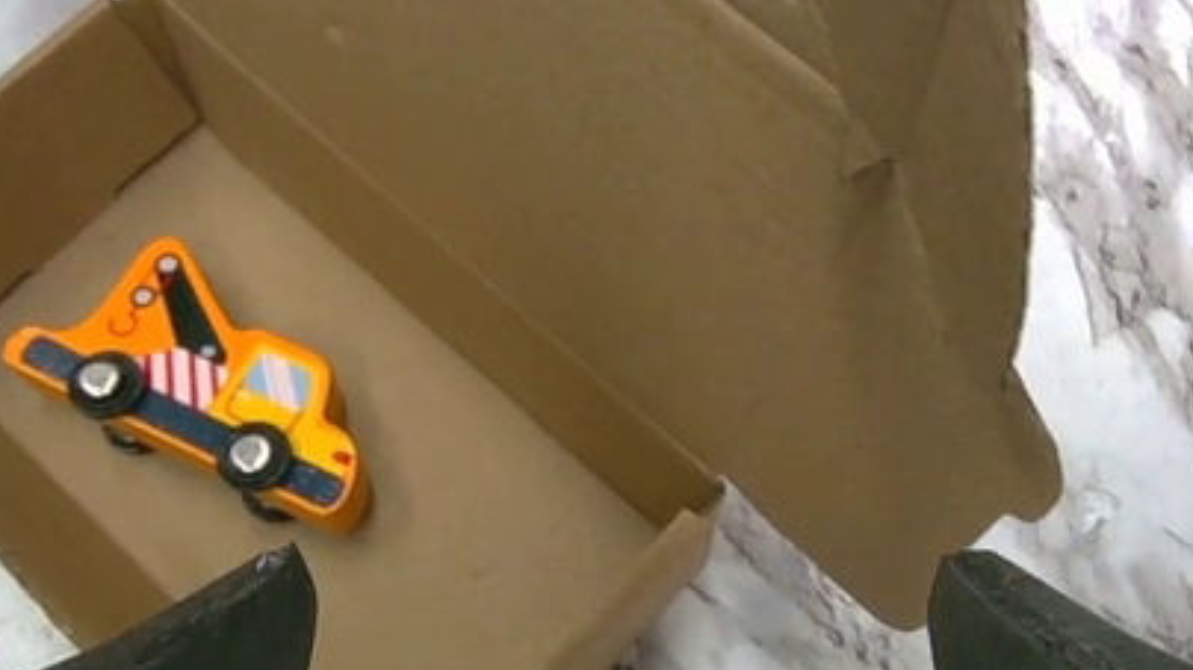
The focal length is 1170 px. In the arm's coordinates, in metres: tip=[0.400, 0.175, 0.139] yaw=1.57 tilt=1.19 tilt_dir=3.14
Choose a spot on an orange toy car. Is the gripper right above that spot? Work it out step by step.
Orange toy car: pixel (157, 367)
Going straight down, the gripper lands at: (624, 667)
Gap right in the picture ≈ -0.107 m
Gap up in the picture ≈ 0.068 m
Picture right, in the arm's axes = (cos(yaw), sin(yaw)) = (cos(1.57), sin(1.57)) = (0.001, 1.000)
Picture up, in the arm's axes = (-sin(yaw), cos(yaw)) = (-1.000, 0.001)
Move = gap right * picture right + gap up * picture up = -0.107 * (0.001, 1.000) + 0.068 * (-1.000, 0.001) = (-0.068, -0.107) m
Goal = tip + move = (0.400, 0.175) + (-0.068, -0.107) = (0.332, 0.068) m
Distance to move = sqrt((-0.068)^2 + (-0.107)^2) = 0.127 m
Lined up (within 0.02 m)? 0.127 >= 0.02, so no
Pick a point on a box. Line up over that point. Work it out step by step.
Box: pixel (565, 72)
Going straight down, the gripper lands at: (624, 667)
Gap right in the picture ≈ -0.009 m
Gap up in the picture ≈ 0.083 m
Picture right, in the arm's axes = (cos(yaw), sin(yaw)) = (cos(1.57), sin(1.57)) = (0.001, 1.000)
Picture up, in the arm's axes = (-sin(yaw), cos(yaw)) = (-1.000, 0.001)
Move = gap right * picture right + gap up * picture up = -0.009 * (0.001, 1.000) + 0.083 * (-1.000, 0.001) = (-0.083, -0.009) m
Goal = tip + move = (0.400, 0.175) + (-0.083, -0.009) = (0.317, 0.166) m
Distance to move = sqrt((-0.083)^2 + (-0.009)^2) = 0.083 m
Already lined up (within 0.02 m)? 0.083 >= 0.02, so no
